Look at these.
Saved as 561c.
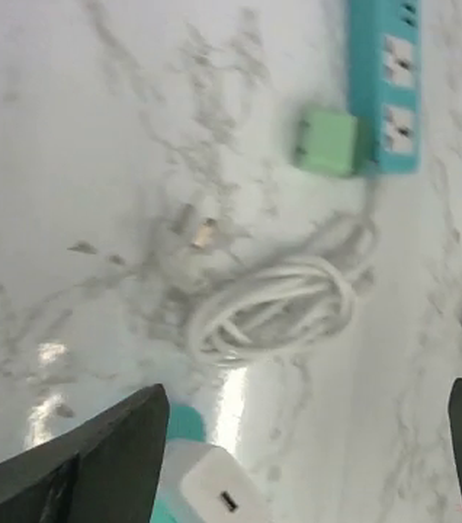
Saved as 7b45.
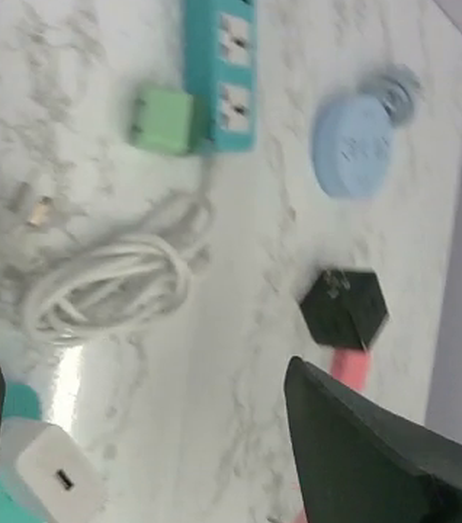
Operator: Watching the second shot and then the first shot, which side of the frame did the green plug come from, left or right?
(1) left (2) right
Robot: (1)
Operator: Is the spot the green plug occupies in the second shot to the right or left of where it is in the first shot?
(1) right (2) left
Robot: (2)
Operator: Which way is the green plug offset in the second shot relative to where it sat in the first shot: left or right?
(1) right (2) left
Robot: (2)
